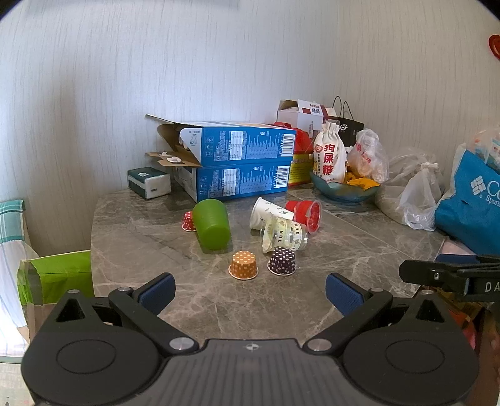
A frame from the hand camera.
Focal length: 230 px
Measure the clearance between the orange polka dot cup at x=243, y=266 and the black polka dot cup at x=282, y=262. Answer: 2.5 centimetres.
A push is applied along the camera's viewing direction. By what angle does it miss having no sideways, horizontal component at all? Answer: 67°.
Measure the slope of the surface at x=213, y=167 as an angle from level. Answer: 83°.
